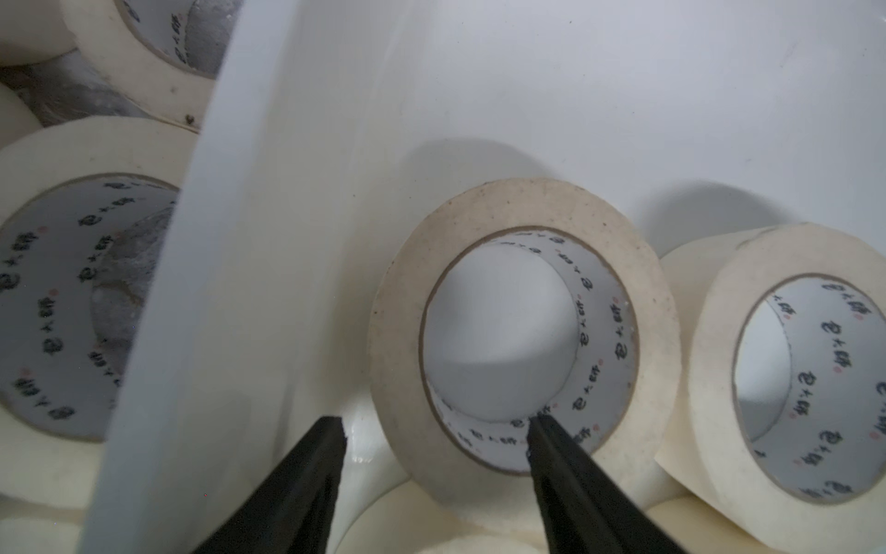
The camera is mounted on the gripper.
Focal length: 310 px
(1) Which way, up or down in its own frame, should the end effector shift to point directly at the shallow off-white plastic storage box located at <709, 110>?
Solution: up
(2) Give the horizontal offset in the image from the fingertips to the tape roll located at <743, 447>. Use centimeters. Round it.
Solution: right 12 cm
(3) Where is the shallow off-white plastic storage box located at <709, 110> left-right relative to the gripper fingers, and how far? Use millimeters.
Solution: right 144 mm
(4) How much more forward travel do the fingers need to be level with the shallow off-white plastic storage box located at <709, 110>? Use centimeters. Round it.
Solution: 12 cm
